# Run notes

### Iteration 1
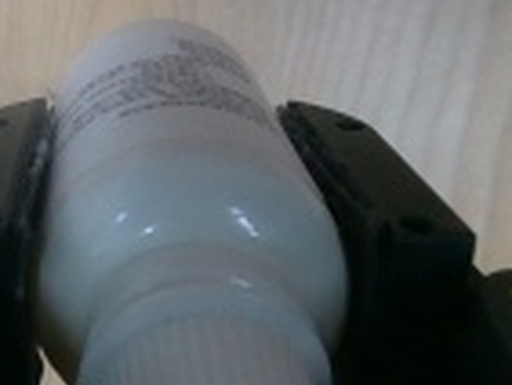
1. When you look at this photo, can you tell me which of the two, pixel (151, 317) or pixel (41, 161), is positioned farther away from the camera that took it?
pixel (41, 161)

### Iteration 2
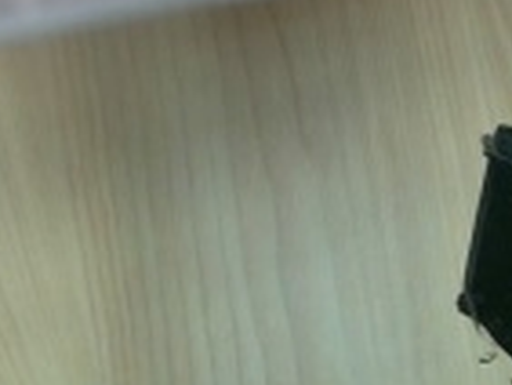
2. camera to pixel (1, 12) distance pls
23.7 cm
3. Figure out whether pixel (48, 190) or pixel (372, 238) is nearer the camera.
pixel (48, 190)
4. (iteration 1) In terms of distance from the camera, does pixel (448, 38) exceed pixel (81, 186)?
yes
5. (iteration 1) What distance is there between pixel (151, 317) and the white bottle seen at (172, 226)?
1.0 cm
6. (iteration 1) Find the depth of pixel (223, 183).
7.7 cm
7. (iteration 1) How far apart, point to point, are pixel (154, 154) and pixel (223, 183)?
0.8 cm
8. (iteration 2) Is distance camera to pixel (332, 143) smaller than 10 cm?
no
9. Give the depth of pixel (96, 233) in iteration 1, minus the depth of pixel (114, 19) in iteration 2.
-17.6 cm
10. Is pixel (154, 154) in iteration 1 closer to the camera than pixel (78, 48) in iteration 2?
yes
